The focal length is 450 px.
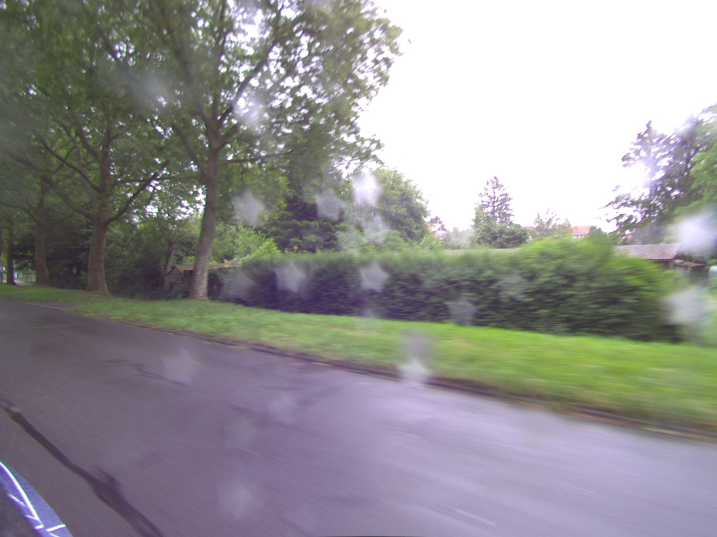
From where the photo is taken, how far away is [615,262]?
37.8ft

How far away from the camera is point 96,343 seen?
933 centimetres

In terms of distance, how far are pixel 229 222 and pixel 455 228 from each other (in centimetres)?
4741

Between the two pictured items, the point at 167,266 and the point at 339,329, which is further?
the point at 167,266

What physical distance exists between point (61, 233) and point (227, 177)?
37632 millimetres

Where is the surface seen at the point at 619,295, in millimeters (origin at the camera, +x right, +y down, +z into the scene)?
(6813, 679, 11427)

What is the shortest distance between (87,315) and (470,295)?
12.5 metres

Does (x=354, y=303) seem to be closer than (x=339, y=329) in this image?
No

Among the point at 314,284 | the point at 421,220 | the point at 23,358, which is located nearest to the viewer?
the point at 23,358

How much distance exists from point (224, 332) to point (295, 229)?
36839 millimetres

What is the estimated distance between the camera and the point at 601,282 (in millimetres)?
11622

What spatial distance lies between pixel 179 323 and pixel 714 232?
39.0m

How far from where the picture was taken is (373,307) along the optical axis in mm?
17166

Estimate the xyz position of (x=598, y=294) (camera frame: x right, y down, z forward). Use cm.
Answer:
(637, 67, 1165)

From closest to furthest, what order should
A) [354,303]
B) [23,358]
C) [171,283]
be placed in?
[23,358]
[354,303]
[171,283]

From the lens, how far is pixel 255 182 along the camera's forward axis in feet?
78.7

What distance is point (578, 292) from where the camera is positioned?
1207cm

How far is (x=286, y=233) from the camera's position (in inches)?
1748

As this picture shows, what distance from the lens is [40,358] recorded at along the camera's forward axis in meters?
7.88

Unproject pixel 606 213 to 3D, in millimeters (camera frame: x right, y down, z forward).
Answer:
(32172, -6896, 56887)

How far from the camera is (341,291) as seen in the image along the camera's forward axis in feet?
59.7

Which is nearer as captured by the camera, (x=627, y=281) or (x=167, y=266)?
(x=627, y=281)

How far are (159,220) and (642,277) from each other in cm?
4048
